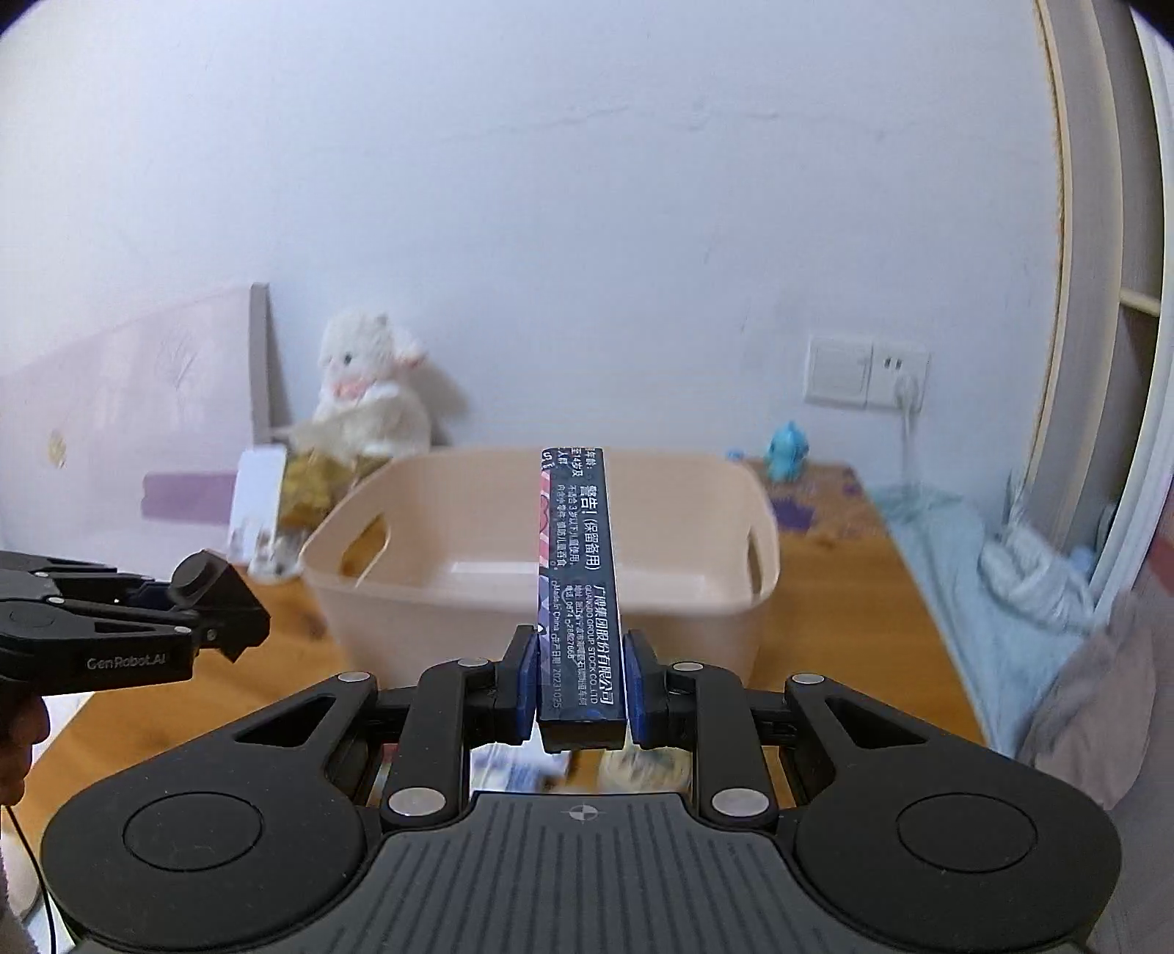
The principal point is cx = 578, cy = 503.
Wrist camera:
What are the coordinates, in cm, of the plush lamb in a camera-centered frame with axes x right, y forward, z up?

(-26.4, 64.2, 12.8)

